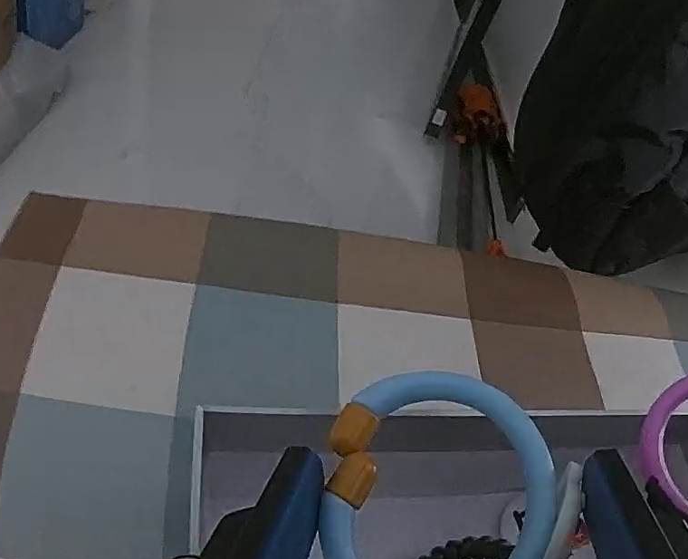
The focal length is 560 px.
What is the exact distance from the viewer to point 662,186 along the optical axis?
415mm

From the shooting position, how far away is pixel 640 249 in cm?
45.8

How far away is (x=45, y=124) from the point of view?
0.917 meters

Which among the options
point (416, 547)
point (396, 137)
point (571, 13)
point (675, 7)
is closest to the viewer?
point (416, 547)

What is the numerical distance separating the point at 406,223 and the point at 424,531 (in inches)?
30.72

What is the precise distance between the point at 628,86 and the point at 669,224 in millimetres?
125

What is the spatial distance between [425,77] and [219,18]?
551mm

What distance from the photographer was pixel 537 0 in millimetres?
1004

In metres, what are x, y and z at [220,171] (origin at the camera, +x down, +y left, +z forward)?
(-0.183, 0.214, 0.927)

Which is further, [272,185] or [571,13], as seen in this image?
[272,185]

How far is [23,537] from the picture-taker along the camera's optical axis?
0.152 meters

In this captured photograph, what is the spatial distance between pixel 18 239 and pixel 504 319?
23.7cm

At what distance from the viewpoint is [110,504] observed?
16.8cm

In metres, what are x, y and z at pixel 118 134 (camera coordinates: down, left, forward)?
(-0.264, 0.418, 0.937)

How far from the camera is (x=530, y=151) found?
0.561m

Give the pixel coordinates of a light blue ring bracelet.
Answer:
(533, 458)

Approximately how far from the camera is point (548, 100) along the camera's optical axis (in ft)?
1.733

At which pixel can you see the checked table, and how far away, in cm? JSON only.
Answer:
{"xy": [115, 396], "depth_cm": 19.5}

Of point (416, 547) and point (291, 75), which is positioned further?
point (291, 75)
